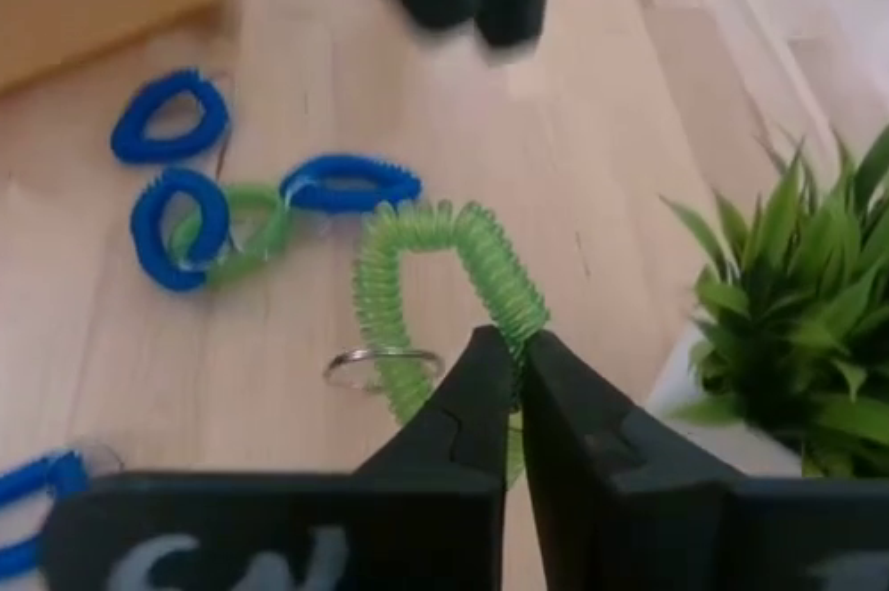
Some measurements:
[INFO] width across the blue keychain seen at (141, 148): 0.05 m
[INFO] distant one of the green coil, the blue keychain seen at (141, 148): the blue keychain
